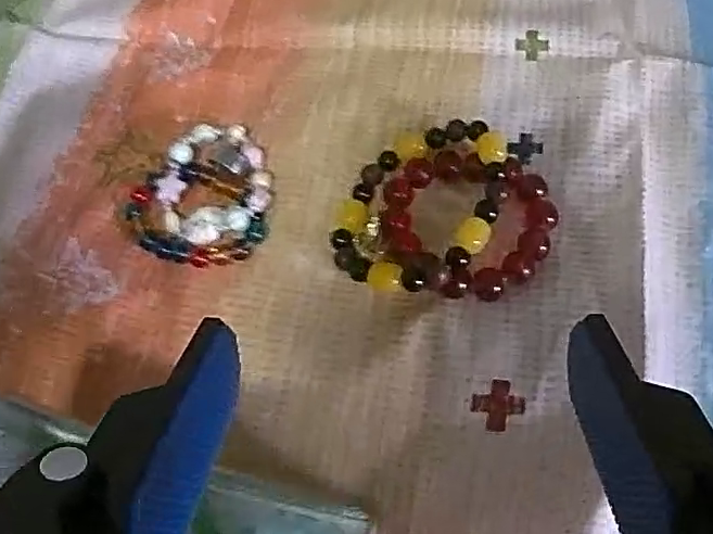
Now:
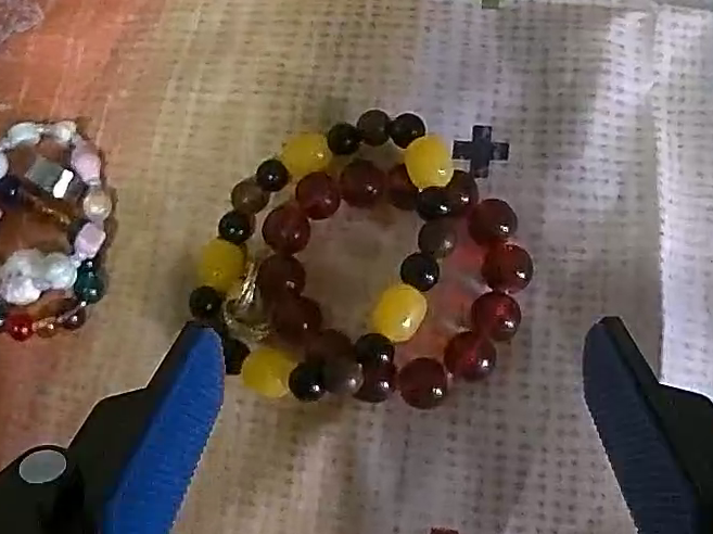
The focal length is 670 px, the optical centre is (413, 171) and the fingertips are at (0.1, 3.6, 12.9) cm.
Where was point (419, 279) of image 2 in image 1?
[486, 215]
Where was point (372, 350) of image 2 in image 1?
[455, 257]
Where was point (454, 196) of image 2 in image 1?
[507, 171]
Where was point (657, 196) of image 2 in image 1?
[641, 176]
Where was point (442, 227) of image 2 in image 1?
[500, 186]
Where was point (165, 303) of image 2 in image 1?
[313, 241]
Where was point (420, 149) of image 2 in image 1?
[486, 140]
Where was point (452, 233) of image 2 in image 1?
[506, 191]
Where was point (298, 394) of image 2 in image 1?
[407, 286]
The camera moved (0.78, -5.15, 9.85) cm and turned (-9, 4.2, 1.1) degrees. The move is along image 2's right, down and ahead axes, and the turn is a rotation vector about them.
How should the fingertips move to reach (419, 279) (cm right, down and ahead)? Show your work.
In image 1: (486, 215)
Lens distortion: small
With the camera's turn undone = (486, 215) rotated by (9, -4.2, -1.1) degrees = (436, 109)
Disparity in y = 109 - 279 = -170 px
Pixels from centre = 109 - 171 = -62 px
Depth = (focal length * move down - pixels from centre * move ahead) / disparity = (670 * (-5.15) - (-62) * 9.85) / (-170) = (-3450.5 - (-610.7)) / (-170) = -2839.8 / (-170) = 16.7 cm
Right of the camera = (x - centre x) * depth / focal length = (419 - 413) * 16.7 / 670 = 0.1 cm
Down from the camera = (y - centre y) * depth / focal length = (279 - 171) * 16.7 / 670 = 2.7 cm
Offset = (right, down, depth) - fingertips = (0.1, 2.7, 16.7) - (0.1, 3.6, 12.9) = (0.0, -0.9, 3.8) cm
If I closed now, would that point be between the fingertips? no
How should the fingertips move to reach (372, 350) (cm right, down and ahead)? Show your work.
In image 1: (455, 257)
Lens distortion: small
With the camera's turn undone = (455, 257) rotated by (9, -4.2, -1.1) degrees = (406, 151)
Disparity in y = 151 - 350 = -199 px
Pixels from centre = 151 - 171 = -20 px
Depth = (focal length * move down - pixels from centre * move ahead) / disparity = (670 * (-5.15) - (-20) * 9.85) / (-199) = (-3450.5 - (-197)) / (-199) = -3253.5 / (-199) = 16.3 cm
Right of the camera = (x - centre x) * depth / focal length = (372 - 413) * 16.3 / 670 = -1.0 cm
Down from the camera = (y - centre y) * depth / focal length = (350 - 171) * 16.3 / 670 = 4.4 cm
Offset = (right, down, depth) - fingertips = (-1.0, 4.4, 16.3) - (0.1, 3.6, 12.9) = (-1.1, 0.8, 3.4) cm
If I closed now, would that point be between the fingertips? no
